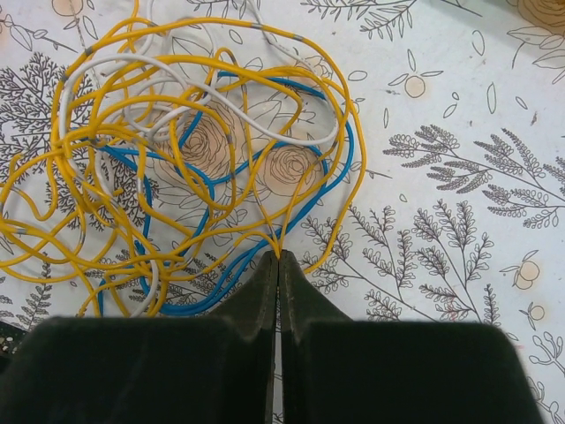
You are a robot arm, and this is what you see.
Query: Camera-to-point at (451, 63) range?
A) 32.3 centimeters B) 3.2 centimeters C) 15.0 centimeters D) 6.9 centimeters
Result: C
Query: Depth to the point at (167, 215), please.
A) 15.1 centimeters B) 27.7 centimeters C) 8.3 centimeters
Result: A
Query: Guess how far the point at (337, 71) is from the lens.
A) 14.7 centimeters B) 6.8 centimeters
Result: A
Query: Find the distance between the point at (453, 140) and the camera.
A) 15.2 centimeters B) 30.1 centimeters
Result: A
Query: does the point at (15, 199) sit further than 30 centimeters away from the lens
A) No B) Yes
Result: A
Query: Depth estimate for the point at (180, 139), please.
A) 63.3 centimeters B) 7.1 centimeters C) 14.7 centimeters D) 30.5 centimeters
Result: C
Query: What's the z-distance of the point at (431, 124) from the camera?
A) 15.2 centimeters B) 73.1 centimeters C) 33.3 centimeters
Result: A
